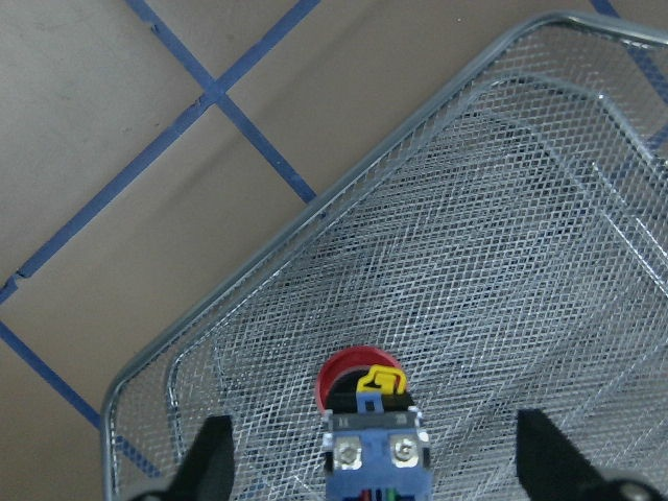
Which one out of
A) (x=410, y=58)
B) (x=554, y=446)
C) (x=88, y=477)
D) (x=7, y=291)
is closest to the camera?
(x=554, y=446)

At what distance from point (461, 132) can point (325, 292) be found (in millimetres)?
147

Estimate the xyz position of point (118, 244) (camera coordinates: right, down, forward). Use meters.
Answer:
(-0.159, -0.004, 0.354)

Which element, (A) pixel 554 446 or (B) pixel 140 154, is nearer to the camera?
(A) pixel 554 446

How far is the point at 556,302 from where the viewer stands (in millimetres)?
348

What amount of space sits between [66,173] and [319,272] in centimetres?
19.4

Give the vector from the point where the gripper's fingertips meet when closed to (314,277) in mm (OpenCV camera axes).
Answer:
(-27, -39, 184)

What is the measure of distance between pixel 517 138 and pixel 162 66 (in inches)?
9.87

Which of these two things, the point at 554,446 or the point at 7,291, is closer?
the point at 554,446

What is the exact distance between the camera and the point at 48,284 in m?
0.359

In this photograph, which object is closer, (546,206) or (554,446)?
(554,446)

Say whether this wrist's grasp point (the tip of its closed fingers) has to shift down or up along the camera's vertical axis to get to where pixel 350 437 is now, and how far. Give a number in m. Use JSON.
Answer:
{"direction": "down", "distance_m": 0.022}

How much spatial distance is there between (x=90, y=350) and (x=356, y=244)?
217mm

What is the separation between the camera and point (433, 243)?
0.345 metres

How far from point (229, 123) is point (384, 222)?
0.130 meters

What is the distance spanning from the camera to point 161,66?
1.096ft

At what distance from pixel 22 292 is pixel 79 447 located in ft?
0.423

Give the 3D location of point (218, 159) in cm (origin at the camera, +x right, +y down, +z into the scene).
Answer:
(-8.3, -6.5, 34.5)

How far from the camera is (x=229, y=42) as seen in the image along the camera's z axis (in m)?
0.332

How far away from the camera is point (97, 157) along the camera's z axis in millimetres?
344

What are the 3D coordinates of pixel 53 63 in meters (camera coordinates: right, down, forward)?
(-0.195, -0.129, 0.333)

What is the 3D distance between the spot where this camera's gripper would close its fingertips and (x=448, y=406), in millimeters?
212

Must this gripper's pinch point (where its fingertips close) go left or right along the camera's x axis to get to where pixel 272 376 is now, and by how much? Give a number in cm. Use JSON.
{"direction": "left", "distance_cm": 5.8}

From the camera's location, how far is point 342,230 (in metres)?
0.342

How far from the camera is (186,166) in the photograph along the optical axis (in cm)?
34.6

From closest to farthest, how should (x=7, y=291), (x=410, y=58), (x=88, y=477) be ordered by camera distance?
(x=410, y=58) < (x=7, y=291) < (x=88, y=477)

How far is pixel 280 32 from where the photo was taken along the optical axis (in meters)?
0.332
